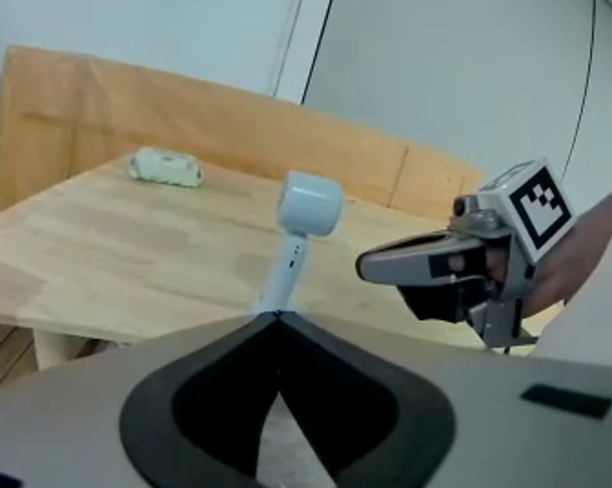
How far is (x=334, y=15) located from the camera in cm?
86.9

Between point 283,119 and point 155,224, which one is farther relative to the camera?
point 283,119

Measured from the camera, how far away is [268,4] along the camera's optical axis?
711 mm

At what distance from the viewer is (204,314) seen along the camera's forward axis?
302mm

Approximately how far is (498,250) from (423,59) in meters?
1.19

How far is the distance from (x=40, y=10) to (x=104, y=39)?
352 mm

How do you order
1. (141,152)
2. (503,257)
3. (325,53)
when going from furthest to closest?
1. (325,53)
2. (141,152)
3. (503,257)

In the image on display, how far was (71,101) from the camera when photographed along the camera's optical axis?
659 millimetres

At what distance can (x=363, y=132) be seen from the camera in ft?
3.02

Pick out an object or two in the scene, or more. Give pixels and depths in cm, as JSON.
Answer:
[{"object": "fan", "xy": [299, 228], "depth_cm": 27.0}]

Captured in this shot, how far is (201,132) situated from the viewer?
2.672ft

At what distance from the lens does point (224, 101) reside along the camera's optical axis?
786mm

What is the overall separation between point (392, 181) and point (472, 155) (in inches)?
22.74

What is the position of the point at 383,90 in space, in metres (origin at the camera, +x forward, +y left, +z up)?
(1.037, -0.347, 0.639)

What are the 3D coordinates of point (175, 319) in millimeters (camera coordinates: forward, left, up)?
(278, 136, -85)

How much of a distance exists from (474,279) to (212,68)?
37.97 inches

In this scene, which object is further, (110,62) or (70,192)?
(110,62)

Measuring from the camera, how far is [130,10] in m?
0.62
